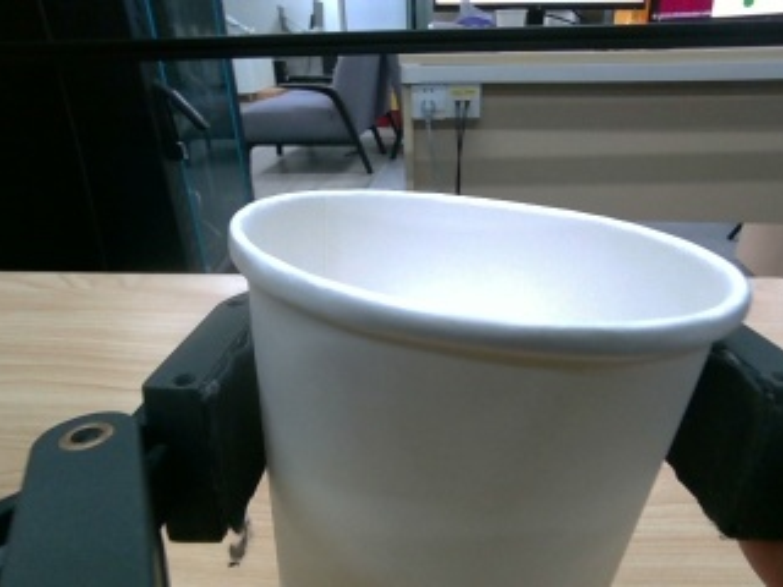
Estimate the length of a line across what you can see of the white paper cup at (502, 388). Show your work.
Actual size: about 5.4 cm
Edge pixels: (263, 388), (693, 388)
Size in the image = 693 - 263 = 430 px
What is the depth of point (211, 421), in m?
0.067
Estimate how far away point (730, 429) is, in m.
0.073
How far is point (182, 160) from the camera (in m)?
1.428
